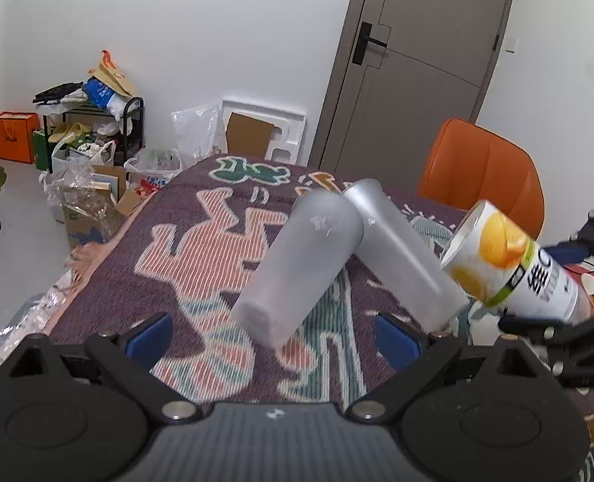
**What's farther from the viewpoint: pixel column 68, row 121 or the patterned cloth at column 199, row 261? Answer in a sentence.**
That's pixel column 68, row 121.

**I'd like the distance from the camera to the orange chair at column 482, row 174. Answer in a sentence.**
The camera is 2.6ft from the orange chair at column 482, row 174.

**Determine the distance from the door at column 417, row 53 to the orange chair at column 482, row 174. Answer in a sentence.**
I'd say 3.1ft.

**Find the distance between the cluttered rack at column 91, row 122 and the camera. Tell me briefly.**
4.8ft, roughly.

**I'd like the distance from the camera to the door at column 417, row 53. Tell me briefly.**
Looks like 4.5ft.

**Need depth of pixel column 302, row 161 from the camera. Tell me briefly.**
Roughly 5.7ft.

